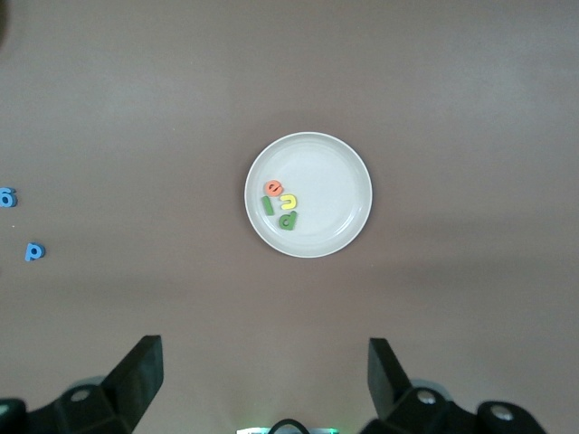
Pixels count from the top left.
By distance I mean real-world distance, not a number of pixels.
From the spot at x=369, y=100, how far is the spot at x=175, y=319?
494 mm
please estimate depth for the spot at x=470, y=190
560 mm
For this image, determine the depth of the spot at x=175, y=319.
621 mm
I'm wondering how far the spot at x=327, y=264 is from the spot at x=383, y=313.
132 mm
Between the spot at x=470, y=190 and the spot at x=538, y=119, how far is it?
144 mm
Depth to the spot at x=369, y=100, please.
535 mm
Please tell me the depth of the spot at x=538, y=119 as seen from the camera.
535 mm
